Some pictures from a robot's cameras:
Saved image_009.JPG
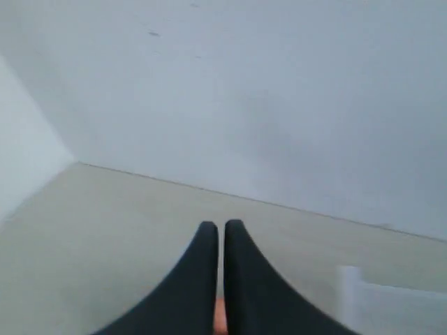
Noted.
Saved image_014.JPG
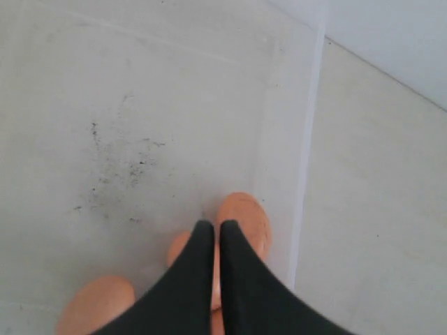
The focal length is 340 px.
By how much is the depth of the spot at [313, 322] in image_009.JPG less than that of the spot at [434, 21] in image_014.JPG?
23.6 cm
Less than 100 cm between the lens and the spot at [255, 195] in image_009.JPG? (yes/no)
yes
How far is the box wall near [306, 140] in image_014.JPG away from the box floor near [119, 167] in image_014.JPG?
17.3 cm
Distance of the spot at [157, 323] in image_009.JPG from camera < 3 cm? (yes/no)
no
